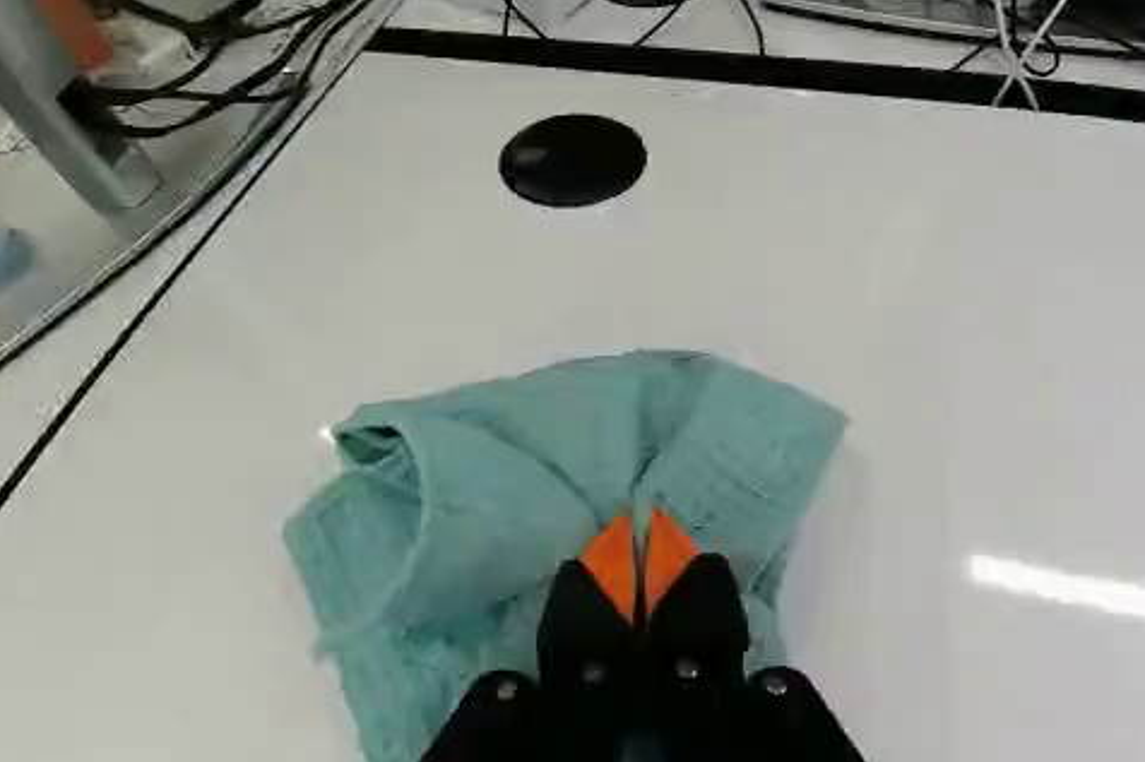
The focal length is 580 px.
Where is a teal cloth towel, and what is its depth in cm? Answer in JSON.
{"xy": [472, 486], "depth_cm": 17.3}
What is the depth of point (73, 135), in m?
0.33
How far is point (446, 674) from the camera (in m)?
0.17
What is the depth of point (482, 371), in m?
0.26
